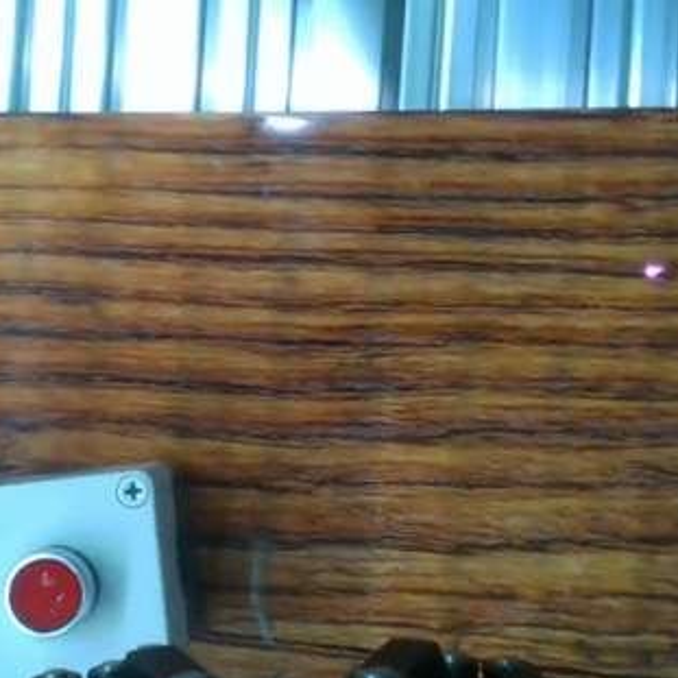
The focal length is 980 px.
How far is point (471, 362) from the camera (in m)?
0.403
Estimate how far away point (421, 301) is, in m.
0.405
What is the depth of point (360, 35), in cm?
41.0
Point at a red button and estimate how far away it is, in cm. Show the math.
Pixel: (44, 589)
Edge pixels: (19, 568), (70, 619)
Apparent size = √((70 - 19)² + (619 - 568)²) = 72 px
Real size ≈ 2.3 cm
Distance from the camera = focal length · real size / apparent size = 980 · 2.3 / 72 = 31.3 cm
